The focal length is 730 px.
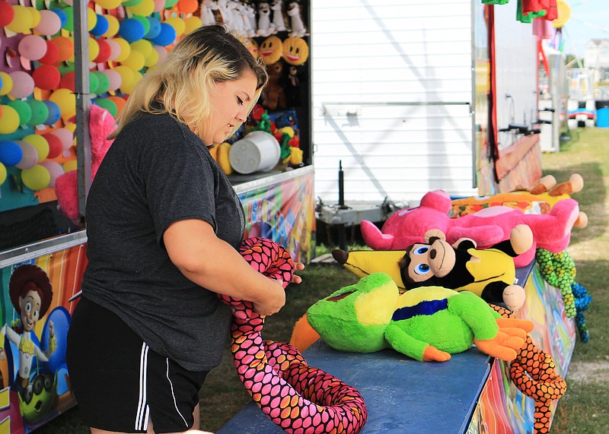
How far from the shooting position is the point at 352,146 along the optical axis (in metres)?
7.82

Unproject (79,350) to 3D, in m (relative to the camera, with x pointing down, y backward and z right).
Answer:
(0.30, -1.62, -0.50)

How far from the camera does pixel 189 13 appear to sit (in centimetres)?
547

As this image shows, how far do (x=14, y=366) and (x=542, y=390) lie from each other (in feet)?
7.02

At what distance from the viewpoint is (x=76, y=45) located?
3.24 metres

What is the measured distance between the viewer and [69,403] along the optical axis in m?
3.41

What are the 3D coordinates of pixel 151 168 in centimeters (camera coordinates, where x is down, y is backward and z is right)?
(-10, -149, -31)

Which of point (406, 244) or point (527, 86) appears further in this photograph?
point (527, 86)

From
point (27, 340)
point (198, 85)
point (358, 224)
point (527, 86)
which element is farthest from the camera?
point (527, 86)

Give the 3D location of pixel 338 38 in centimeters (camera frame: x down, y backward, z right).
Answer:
(-190, -772, 36)

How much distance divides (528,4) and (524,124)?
5.96m

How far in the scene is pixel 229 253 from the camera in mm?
1479

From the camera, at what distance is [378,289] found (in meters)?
2.66

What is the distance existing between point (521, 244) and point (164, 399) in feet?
7.18

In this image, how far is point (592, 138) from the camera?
2119 cm

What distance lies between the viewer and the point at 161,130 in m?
1.52

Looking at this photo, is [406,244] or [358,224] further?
[358,224]

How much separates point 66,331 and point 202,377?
1.85 meters

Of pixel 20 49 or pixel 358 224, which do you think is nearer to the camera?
pixel 20 49

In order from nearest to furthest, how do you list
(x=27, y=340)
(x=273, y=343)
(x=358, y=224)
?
(x=273, y=343) → (x=27, y=340) → (x=358, y=224)

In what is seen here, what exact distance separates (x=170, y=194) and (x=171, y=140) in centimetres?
12

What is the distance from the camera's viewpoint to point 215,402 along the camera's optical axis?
3.85 meters

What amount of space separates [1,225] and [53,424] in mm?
1046
